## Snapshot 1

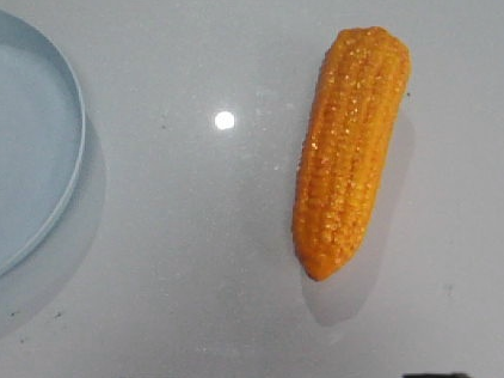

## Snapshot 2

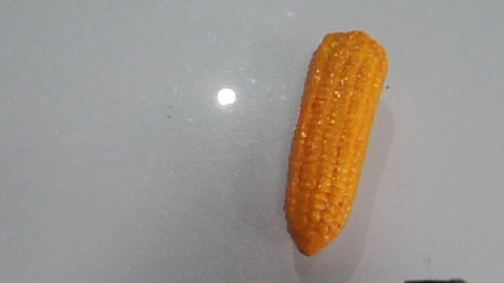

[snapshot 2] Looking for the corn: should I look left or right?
right

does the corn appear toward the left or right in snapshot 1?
right

